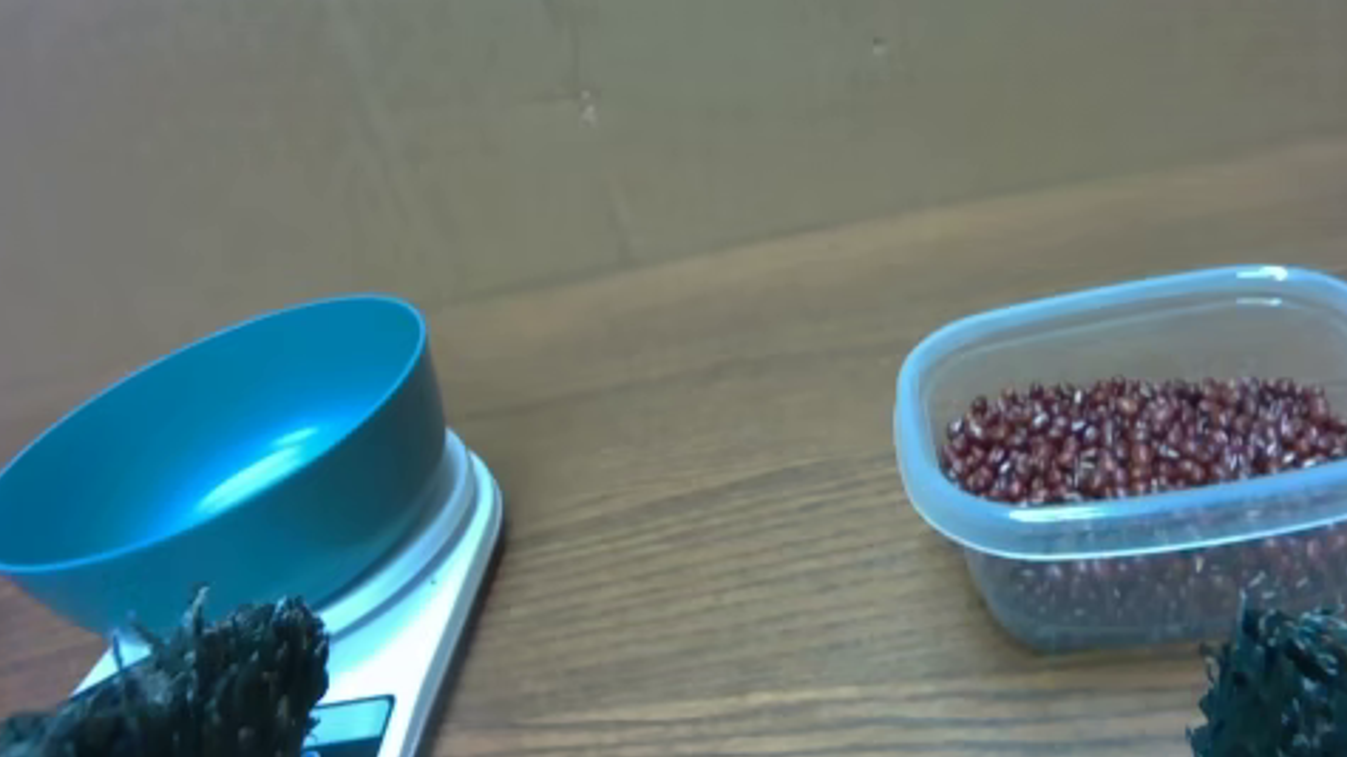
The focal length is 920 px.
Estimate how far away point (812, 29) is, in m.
0.570
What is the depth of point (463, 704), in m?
0.334
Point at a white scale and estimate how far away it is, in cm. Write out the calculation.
Location: (395, 619)
Edge pixels: (321, 612), (448, 660)
Apparent span = √((448 - 321)² + (660 - 612)²) = 136 px
True span ≈ 5.0 cm
Distance from the camera = focal length × true span / apparent span = 920 × 5.0 / 136 = 33.8 cm
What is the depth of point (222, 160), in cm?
62.6
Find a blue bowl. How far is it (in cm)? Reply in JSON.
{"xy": [245, 503], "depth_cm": 29.1}
